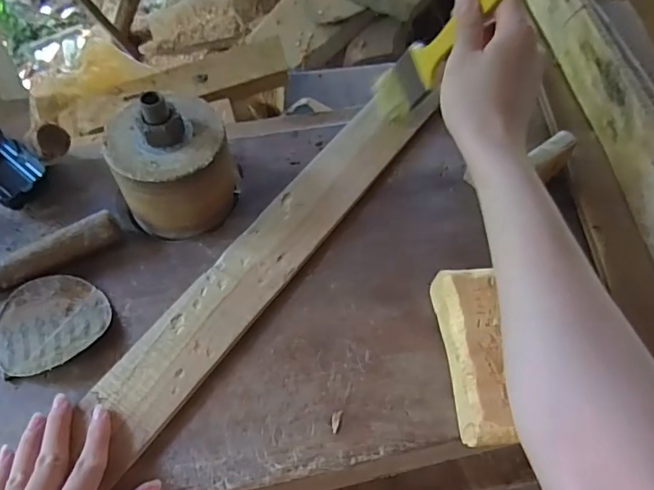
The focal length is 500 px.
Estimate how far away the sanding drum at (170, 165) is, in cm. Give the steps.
Edges: (170, 95), (170, 239)
Real size: about 12.4 cm
Size in the image = 239 - 95 = 144 px
Depth = focal length * real size / size in the image = 500 * 12.4 / 144 = 43.1 cm
